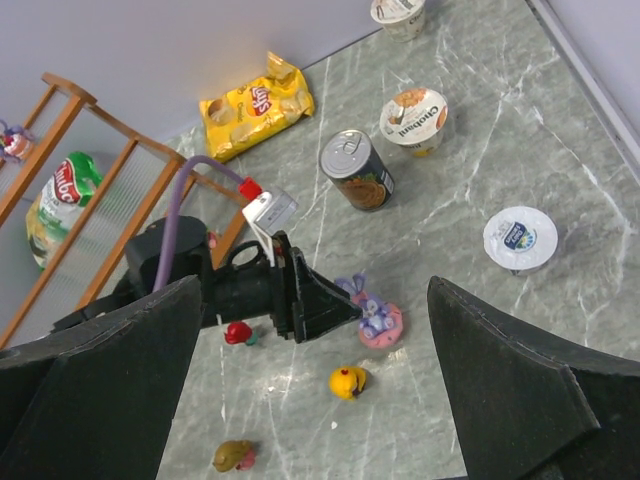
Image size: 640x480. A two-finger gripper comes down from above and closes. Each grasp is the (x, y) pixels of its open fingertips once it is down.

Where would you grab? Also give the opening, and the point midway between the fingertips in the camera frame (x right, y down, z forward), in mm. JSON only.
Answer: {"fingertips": [[347, 408], [351, 360]], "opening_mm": 56, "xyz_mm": [27, 181, 485]}

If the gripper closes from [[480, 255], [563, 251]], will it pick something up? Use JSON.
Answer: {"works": true}

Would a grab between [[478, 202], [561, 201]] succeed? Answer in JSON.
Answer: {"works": false, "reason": "misses"}

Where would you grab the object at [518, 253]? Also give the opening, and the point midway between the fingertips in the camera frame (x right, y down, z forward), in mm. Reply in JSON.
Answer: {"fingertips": [[478, 247], [564, 246]], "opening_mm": 90, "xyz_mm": [220, 10, 447]}

